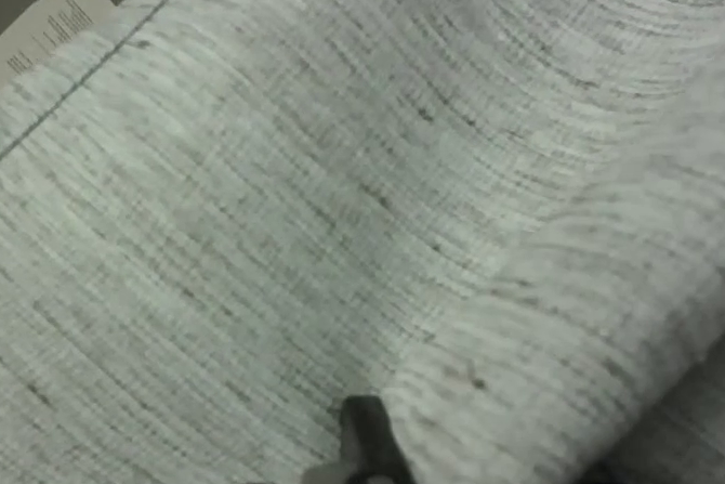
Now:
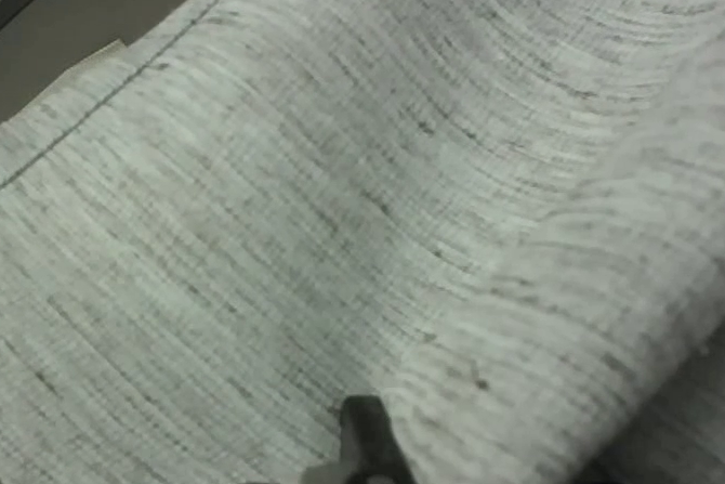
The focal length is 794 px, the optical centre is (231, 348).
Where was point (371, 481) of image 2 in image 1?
on the gripper
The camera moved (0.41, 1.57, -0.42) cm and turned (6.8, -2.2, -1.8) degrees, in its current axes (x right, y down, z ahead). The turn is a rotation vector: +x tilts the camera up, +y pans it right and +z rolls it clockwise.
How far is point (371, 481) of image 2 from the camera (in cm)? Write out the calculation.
Same point in image 1: it moves with the camera, so can't triangulate
Depth by eye: about 12.3 cm
